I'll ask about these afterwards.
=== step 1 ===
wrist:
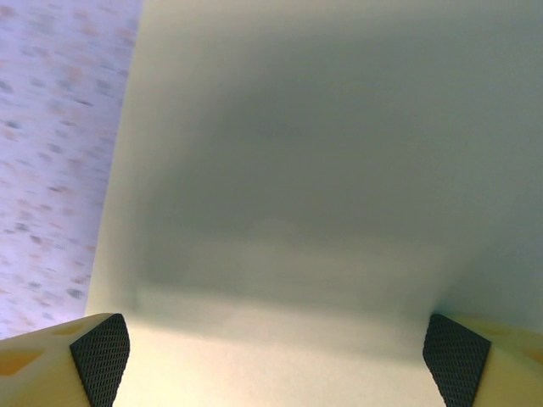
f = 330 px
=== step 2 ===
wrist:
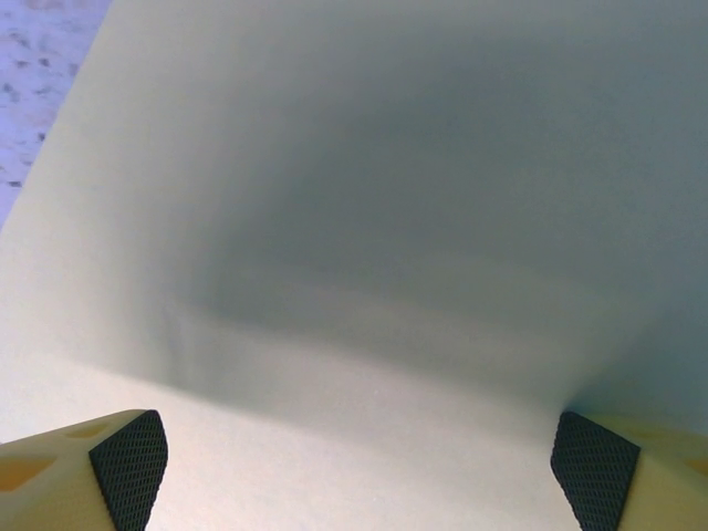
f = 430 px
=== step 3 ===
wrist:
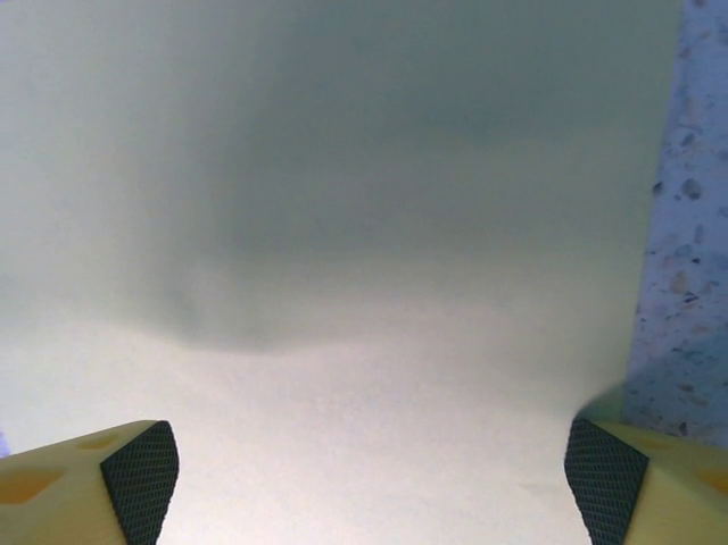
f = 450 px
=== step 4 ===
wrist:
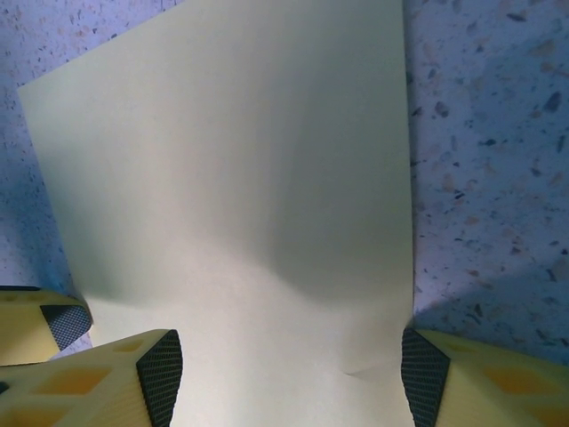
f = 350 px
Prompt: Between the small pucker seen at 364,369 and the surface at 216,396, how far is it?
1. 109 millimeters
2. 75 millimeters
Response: 2

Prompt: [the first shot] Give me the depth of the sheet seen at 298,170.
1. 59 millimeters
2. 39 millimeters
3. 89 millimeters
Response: 3

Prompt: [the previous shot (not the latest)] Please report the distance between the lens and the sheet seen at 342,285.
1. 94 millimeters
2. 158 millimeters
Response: 1

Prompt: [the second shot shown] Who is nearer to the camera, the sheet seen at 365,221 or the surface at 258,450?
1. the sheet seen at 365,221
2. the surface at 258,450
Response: 1

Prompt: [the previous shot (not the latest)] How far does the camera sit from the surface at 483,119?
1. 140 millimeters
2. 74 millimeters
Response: 2

